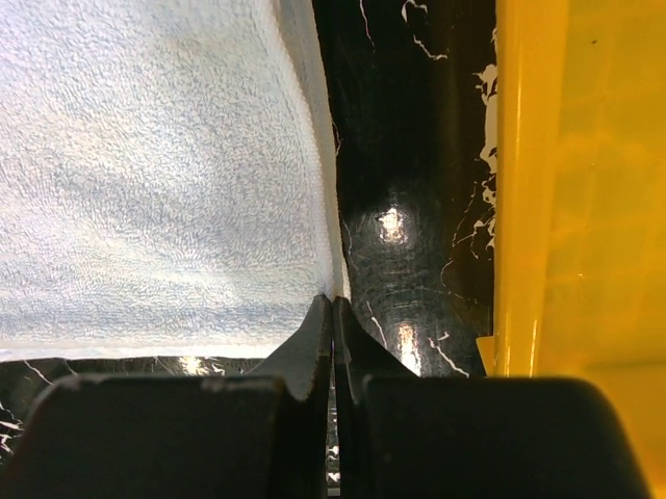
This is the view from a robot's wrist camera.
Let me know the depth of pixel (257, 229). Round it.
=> Approximately 17 centimeters.
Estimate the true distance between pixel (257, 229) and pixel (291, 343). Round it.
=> Approximately 8 centimeters.
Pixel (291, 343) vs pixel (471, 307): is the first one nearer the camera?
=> Yes.
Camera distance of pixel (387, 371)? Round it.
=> Approximately 8 centimeters.
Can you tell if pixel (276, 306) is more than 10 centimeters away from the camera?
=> Yes.
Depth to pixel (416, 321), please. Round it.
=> Approximately 20 centimeters.
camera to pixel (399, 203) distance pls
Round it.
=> Approximately 17 centimeters.
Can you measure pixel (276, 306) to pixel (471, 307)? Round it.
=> Approximately 9 centimeters.
